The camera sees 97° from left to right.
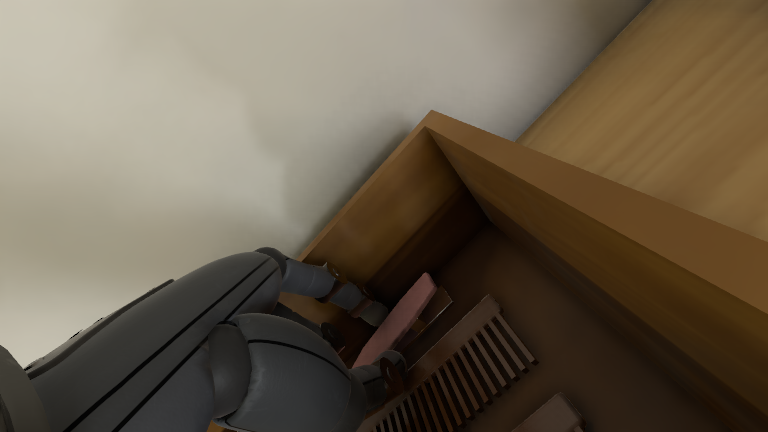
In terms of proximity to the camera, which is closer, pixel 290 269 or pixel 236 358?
pixel 236 358

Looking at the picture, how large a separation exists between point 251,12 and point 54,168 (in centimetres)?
12.0

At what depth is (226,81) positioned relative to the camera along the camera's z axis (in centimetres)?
16.2

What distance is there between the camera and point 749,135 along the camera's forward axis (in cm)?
11.2

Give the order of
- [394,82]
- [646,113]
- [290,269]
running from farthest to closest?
1. [394,82]
2. [646,113]
3. [290,269]

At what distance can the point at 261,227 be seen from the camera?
196 mm

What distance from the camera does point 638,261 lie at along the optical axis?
0.059m

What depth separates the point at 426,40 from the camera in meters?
0.173

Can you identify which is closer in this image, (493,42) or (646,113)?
(646,113)

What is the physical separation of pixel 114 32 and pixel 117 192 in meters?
0.074

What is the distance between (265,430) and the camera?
76 mm

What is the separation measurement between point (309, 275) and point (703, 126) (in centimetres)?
15.7

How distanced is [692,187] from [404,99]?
12.7cm

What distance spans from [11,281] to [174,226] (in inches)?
3.43

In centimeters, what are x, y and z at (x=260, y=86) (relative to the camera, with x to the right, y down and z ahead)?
(-6.0, -6.3, 16.6)

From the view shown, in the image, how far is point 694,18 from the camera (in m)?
0.158

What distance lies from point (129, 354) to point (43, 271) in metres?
0.185

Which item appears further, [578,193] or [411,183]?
[411,183]

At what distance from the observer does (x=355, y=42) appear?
16.7cm

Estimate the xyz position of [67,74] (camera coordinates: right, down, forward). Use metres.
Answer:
(-0.138, -0.062, 0.149)

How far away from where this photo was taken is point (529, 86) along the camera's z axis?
0.195 m

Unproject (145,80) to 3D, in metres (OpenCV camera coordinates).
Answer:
(-0.109, -0.062, 0.155)

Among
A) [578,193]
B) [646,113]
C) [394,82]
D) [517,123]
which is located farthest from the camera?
[517,123]
